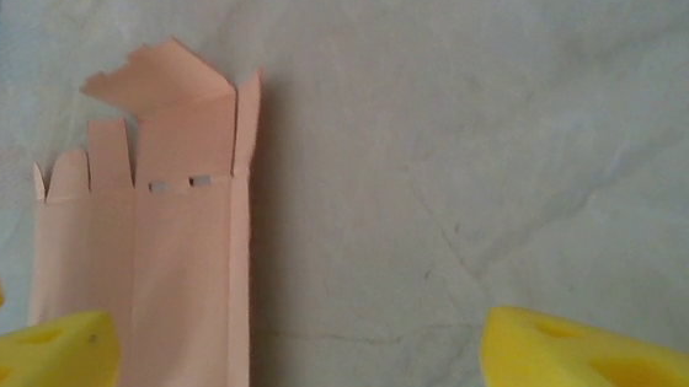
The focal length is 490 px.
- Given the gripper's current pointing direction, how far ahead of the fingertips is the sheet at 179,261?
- About 14.1 cm.
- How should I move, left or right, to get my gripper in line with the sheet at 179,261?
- Going by the photo, left.
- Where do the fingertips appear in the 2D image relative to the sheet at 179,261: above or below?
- In the 2D image, the fingertips are below the sheet at 179,261.
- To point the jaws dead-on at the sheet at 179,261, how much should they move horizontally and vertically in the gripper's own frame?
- Move 6.2 cm to the left and 9.6 cm down.
